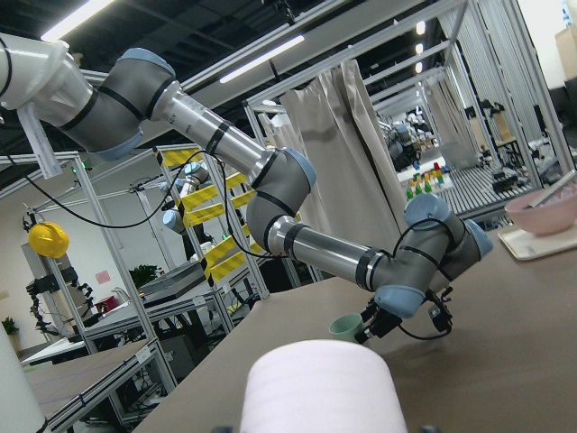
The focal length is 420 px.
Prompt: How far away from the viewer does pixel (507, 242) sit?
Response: approximately 1.221 m

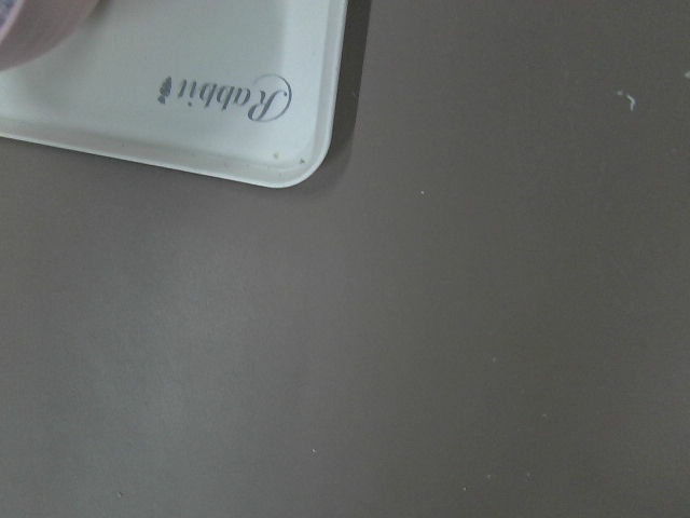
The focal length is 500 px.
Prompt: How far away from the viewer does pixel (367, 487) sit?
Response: approximately 0.360 m

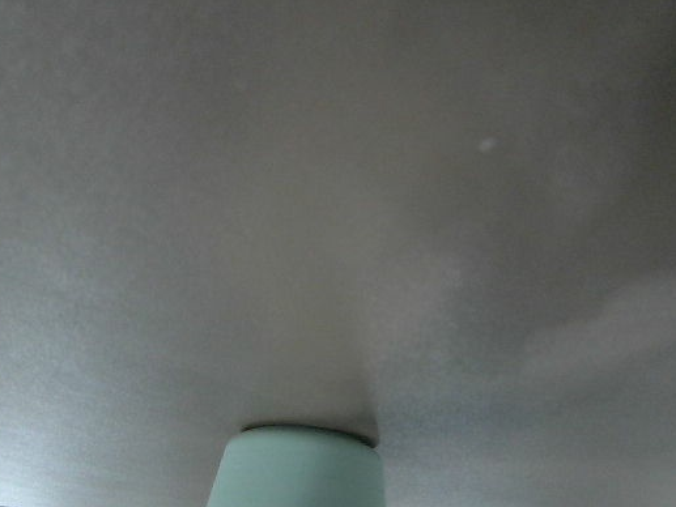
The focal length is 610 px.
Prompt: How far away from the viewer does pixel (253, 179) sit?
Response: approximately 0.082 m

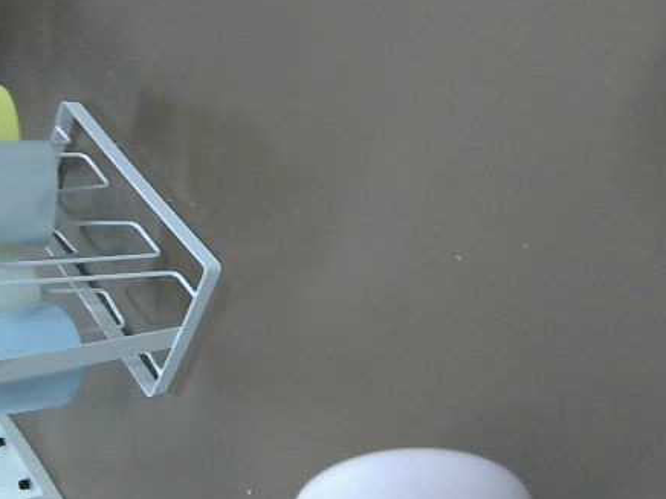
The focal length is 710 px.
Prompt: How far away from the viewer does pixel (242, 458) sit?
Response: approximately 0.520 m

